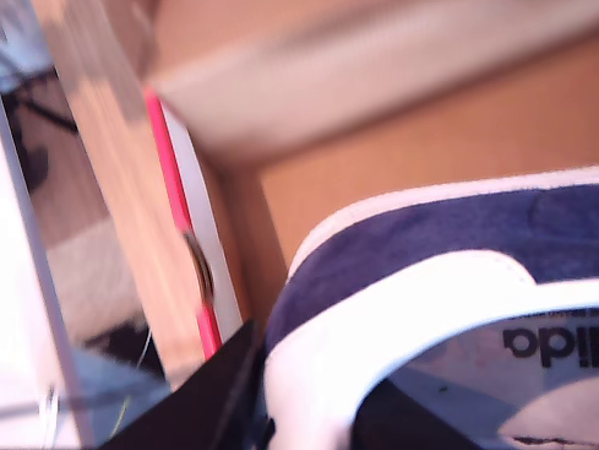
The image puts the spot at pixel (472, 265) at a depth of 8.6 cm.
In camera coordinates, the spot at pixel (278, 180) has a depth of 37.9 cm.
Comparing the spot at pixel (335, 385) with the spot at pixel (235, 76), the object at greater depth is the spot at pixel (235, 76).
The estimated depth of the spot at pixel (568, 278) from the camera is 8.1 cm.
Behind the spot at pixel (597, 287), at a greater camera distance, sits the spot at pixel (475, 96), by 29.0 cm.
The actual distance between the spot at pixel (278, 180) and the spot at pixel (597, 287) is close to 30.6 cm.
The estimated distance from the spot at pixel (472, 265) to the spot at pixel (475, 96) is 31.2 cm.
